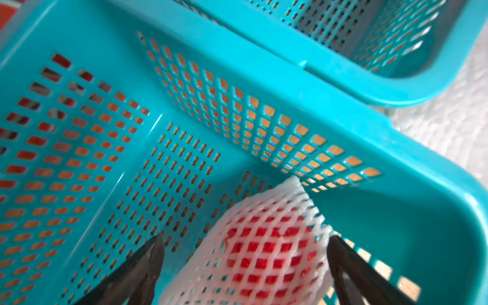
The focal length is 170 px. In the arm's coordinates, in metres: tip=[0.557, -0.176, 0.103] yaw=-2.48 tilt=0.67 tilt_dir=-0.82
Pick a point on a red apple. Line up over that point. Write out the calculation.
Red apple: pixel (263, 248)
Where the gripper would land: (249, 232)
Offset right in the picture ≈ 0.009 m
Offset up in the picture ≈ -0.007 m
Picture right, in the arm's axes = (cos(yaw), sin(yaw)) = (cos(-2.48), sin(-2.48)) = (-0.789, -0.614)
Picture up, in the arm's axes = (-sin(yaw), cos(yaw)) = (0.614, -0.789)
Move = offset right × picture right + offset up × picture up = 0.009 × (-0.789, -0.614) + (-0.007) × (0.614, -0.789) = (-0.011, 0.000) m
Target = tip + move = (0.557, -0.176) + (-0.011, 0.000) = (0.546, -0.176) m
Length of the move = √((-0.011)² + 0.000²) = 0.011 m
Lined up already (within 0.02 m)? 0.011 < 0.02, so yes
